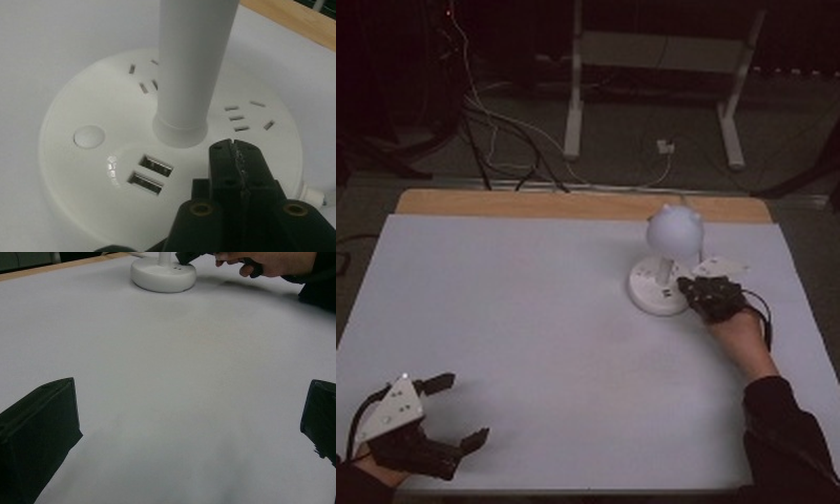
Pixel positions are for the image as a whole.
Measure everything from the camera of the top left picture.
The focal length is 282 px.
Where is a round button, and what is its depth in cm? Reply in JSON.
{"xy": [89, 136], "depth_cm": 11.6}
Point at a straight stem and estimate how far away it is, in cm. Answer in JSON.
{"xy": [191, 60], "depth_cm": 8.7}
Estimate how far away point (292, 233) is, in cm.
6.3
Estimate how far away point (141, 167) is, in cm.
11.1
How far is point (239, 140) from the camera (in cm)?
12.4
